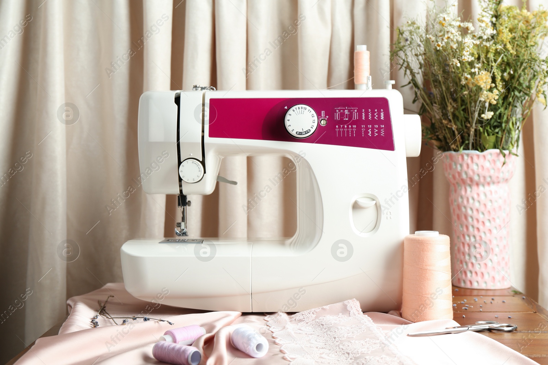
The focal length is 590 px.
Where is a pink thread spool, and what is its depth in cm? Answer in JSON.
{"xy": [183, 335], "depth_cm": 73.2}
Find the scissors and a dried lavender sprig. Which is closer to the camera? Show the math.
Scissors: pixel (470, 327), depth ~ 75.4 cm
Dried lavender sprig: pixel (143, 318), depth ~ 83.4 cm
Comparison: 75.4 < 83.4
Closer: scissors
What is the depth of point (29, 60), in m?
1.205
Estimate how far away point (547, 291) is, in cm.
107.2
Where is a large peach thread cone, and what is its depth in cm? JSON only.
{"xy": [427, 277], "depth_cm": 79.6}
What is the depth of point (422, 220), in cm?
119.1
